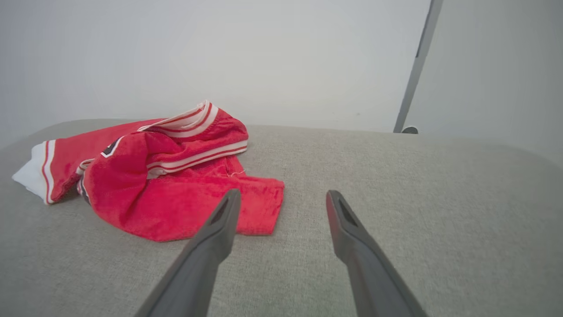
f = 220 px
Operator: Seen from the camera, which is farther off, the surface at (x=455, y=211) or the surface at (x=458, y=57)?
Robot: surface at (x=458, y=57)
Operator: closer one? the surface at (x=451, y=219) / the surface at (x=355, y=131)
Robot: surface at (x=451, y=219)
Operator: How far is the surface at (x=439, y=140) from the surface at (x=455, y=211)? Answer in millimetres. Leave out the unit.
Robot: 174
